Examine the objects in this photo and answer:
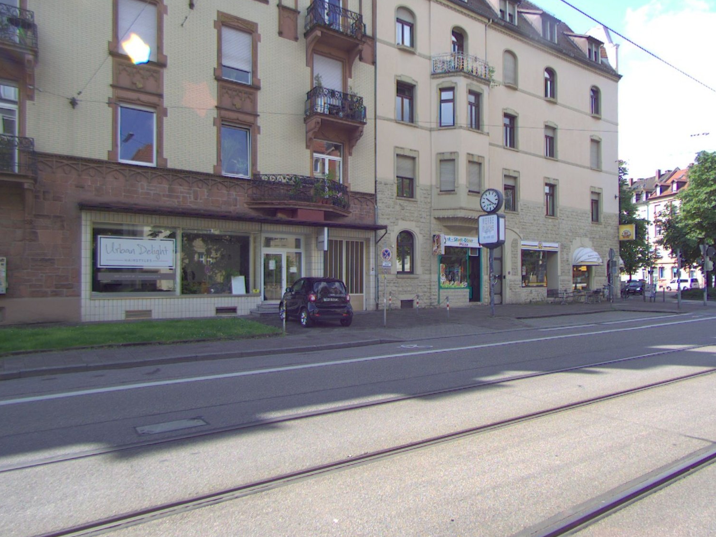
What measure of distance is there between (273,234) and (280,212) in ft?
4.10

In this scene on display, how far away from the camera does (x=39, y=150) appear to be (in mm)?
14392

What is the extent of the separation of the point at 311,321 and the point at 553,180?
67.6 feet

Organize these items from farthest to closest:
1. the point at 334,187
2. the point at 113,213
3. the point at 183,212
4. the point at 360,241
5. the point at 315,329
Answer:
the point at 360,241
the point at 334,187
the point at 183,212
the point at 113,213
the point at 315,329

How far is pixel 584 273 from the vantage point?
3131 cm

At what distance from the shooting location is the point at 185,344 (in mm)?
10561

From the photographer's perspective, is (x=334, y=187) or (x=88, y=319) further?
(x=334, y=187)

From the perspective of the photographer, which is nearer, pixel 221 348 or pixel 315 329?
pixel 221 348

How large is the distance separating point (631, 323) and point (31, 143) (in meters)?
20.6

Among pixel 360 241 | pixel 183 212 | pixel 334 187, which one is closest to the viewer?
pixel 183 212

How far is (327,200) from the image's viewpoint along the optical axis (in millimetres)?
19113

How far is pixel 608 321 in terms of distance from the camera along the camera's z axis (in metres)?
17.9

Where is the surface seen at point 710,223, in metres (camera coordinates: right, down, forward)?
(32.28, -3.97, 42.93)

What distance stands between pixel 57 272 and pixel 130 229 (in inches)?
151

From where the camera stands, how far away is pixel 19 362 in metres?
8.52

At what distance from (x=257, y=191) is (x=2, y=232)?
8.09 meters

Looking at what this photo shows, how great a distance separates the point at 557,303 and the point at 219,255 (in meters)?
17.7

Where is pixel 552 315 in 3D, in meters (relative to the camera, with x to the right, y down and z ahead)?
(8.50, 1.96, 20.49)

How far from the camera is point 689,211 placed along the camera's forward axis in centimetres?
4406

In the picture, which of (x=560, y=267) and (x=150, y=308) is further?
(x=560, y=267)

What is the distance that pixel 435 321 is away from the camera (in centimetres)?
1634

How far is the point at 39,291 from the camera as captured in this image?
1436 centimetres

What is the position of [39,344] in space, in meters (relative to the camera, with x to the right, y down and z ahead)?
(-6.48, 1.48, 9.62)
